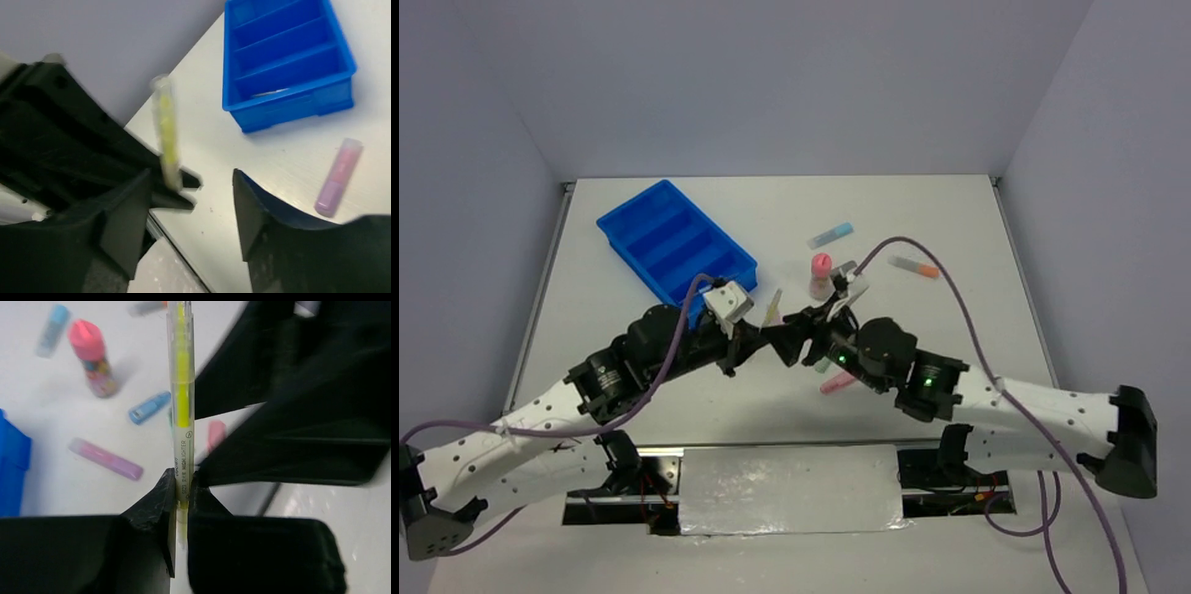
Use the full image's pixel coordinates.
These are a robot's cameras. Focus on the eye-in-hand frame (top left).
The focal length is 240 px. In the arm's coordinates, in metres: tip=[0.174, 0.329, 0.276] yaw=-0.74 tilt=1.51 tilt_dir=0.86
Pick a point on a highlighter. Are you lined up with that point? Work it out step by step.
Highlighter: pixel (165, 131)
Spot straight below the gripper: (191, 175)
Offset right in the picture ≈ 0.015 m (as if seen from straight overhead; perspective puts the point's pixel left of the landing spot)
Offset up in the picture ≈ -0.003 m
Picture right, in the arm's axes = (cos(yaw), sin(yaw)) = (cos(-0.74), sin(-0.74)) = (0.738, -0.674)
Picture up, in the arm's axes = (-sin(yaw), cos(yaw)) = (0.674, 0.738)
Move = offset right × picture right + offset up × picture up = 0.015 × (0.738, -0.674) + (-0.003) × (0.674, 0.738) = (0.009, -0.012) m
New position = tip + move = (0.174, 0.329) + (0.009, -0.012) = (0.183, 0.317) m
Distance to move = √(0.009² + (-0.012)²) = 0.015 m
Lined up (within 0.02 m)? 0.015 < 0.02, so yes
